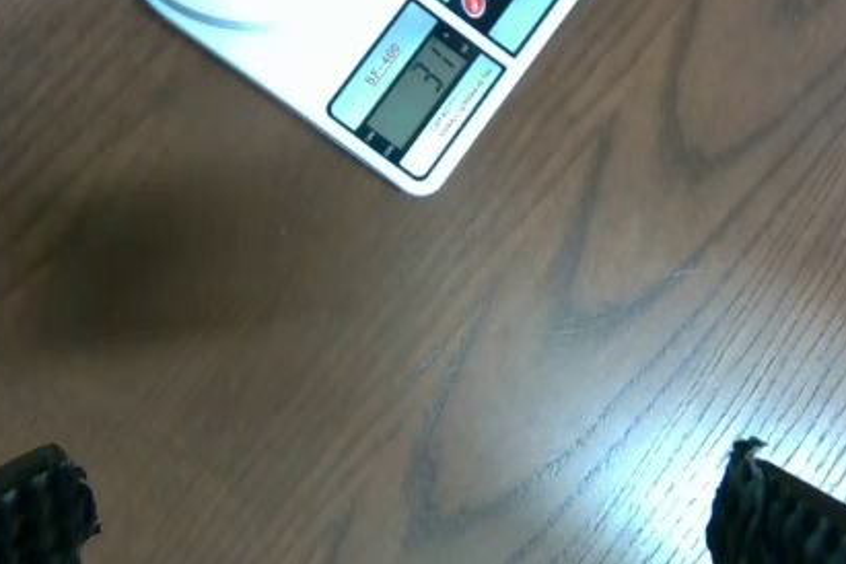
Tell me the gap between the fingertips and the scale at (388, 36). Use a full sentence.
The Euclidean distance from the gripper fingertips to the scale at (388, 36) is 0.251 metres.

